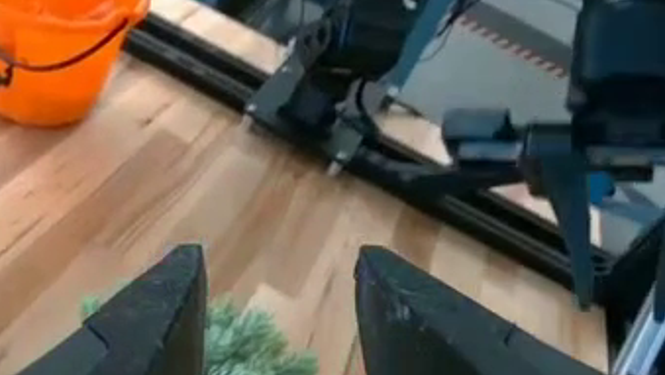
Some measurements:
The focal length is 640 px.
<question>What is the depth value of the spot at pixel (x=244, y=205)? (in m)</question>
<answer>around 0.596 m</answer>
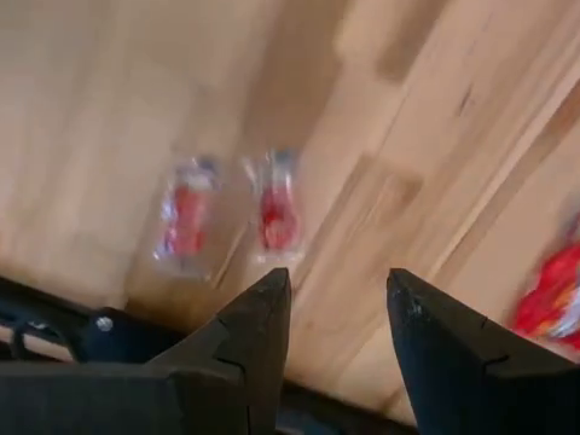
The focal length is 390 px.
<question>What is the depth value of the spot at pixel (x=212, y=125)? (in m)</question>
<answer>around 0.223 m</answer>
